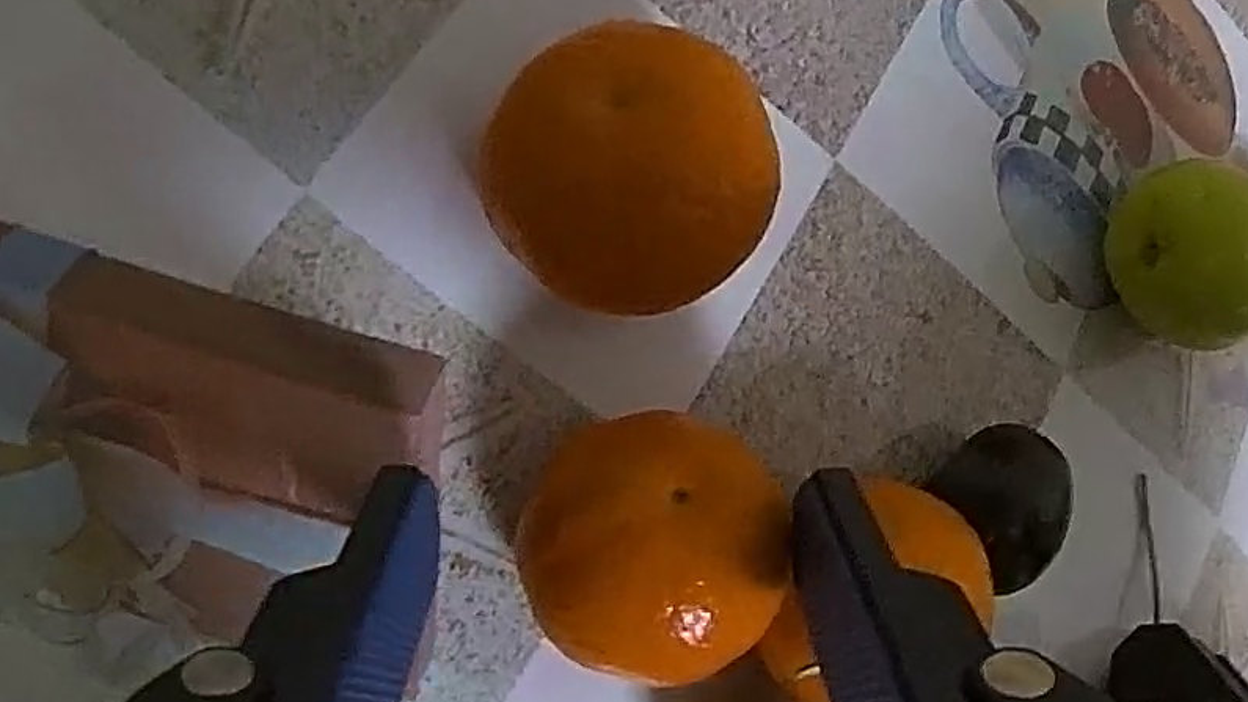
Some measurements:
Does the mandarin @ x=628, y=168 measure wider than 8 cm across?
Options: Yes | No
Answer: No
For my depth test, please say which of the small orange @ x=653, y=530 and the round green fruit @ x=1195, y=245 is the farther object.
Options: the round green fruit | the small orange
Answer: the round green fruit
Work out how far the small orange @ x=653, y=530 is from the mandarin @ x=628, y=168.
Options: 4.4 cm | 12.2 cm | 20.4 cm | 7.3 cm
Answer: 4.4 cm
